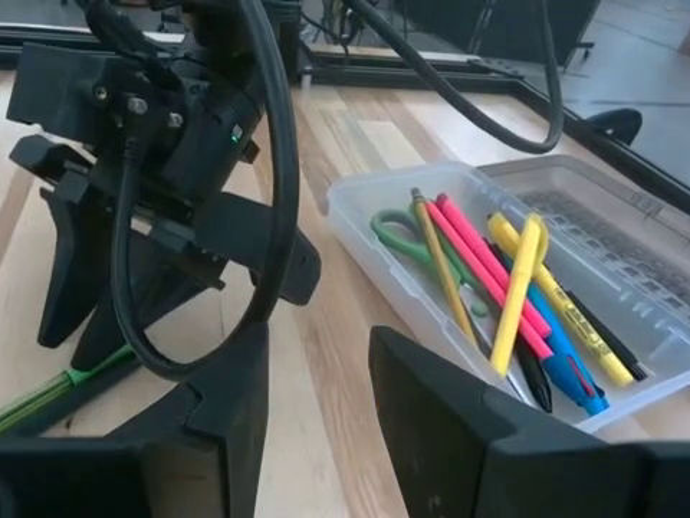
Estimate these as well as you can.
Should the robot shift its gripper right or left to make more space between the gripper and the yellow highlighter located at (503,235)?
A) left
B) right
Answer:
A
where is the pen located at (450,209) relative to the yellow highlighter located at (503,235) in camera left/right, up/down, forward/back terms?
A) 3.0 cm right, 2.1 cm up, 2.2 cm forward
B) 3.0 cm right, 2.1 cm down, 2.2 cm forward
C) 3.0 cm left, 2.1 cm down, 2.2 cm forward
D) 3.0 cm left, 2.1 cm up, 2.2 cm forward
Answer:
D
